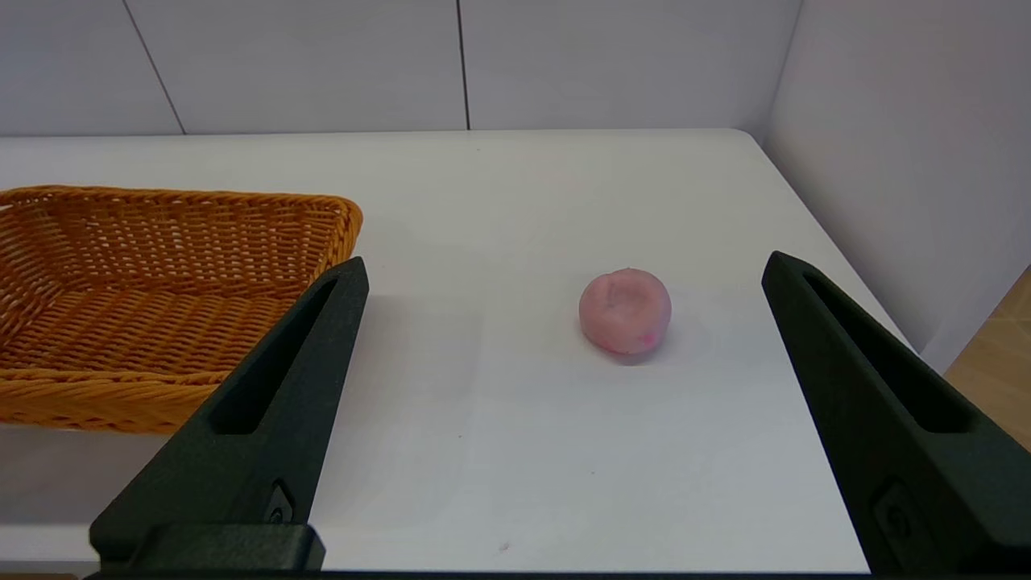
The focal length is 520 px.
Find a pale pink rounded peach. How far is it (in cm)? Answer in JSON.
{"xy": [624, 300], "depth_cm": 33.8}
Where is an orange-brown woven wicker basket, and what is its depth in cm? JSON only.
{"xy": [155, 276], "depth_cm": 40.6}
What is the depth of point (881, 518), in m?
0.081
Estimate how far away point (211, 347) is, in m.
0.358
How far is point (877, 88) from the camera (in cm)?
43.2
